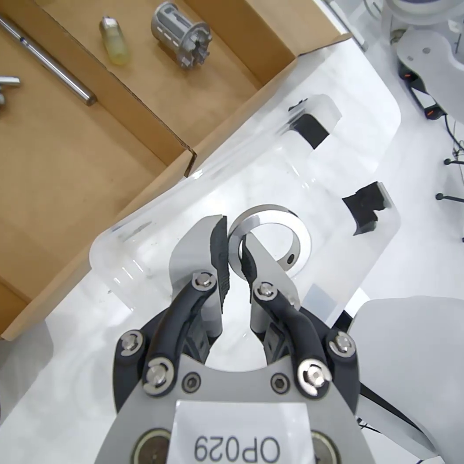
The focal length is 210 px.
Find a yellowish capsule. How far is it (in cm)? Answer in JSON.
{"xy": [115, 42], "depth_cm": 22.7}
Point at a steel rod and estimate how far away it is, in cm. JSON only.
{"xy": [44, 60], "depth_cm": 20.3}
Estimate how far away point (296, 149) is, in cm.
33.4
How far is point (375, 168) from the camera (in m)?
0.409
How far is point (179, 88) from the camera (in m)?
0.270
